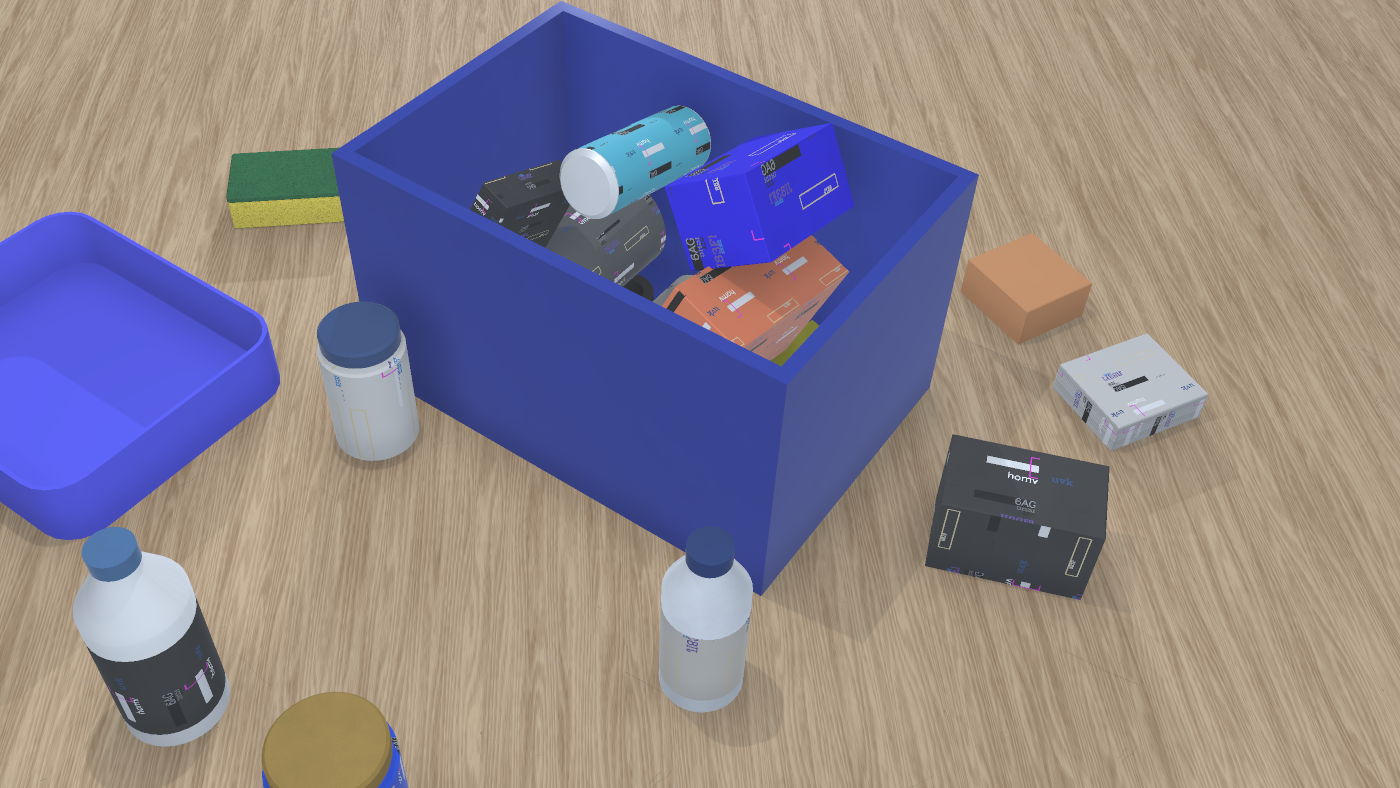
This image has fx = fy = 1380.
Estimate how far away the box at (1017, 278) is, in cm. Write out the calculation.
Actual span ≈ 9.0 cm
Opposite edges: (988, 252), (1064, 322)
Span in the image = √((1064 − 988)² + (322 − 252)²) = 103 px
Distance from the camera = focal length × actual span / span in the image = 1380 × 9.0 / 103 = 120.6 cm
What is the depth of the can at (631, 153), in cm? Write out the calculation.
Actual span ≈ 5.1 cm
Opposite edges: (620, 130), (651, 192)
Span in the image = √((651 − 620)² + (192 − 130)²) = 69 px
Distance from the camera = focal length × actual span / span in the image = 1380 × 5.1 / 69 = 102.0 cm
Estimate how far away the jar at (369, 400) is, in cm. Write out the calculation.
Actual span ≈ 12.4 cm
Opposite edges: (354, 302), (379, 459)
Span in the image = √((379 − 354)² + (459 − 302)²) = 159 px
Distance from the camera = focal length × actual span / span in the image = 1380 × 12.4 / 159 = 107.6 cm
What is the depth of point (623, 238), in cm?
111.9
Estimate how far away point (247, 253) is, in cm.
122.6
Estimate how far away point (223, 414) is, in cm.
106.6
